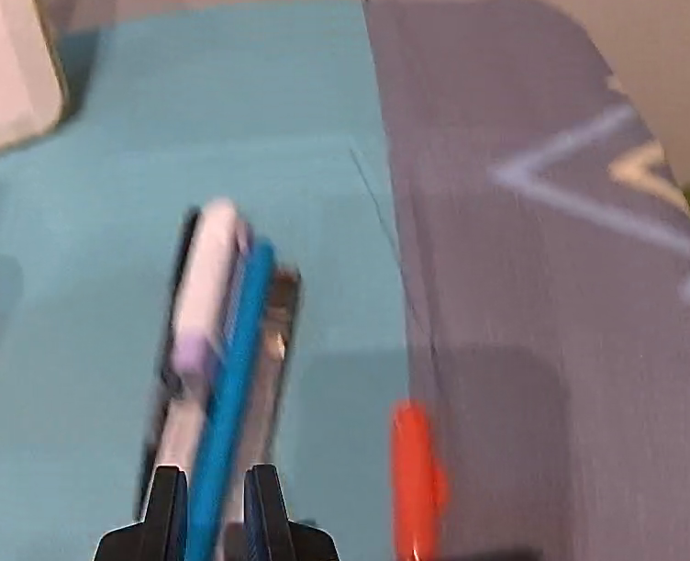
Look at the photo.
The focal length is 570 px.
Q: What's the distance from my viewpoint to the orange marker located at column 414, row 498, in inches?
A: about 6.5 inches
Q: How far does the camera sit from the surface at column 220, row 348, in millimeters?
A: about 194 millimeters
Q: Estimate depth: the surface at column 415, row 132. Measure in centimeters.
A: about 28.7 centimeters
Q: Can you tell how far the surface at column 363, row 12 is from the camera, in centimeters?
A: about 38.1 centimeters
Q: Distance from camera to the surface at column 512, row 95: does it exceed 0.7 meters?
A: no
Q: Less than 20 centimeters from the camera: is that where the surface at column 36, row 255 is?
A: no
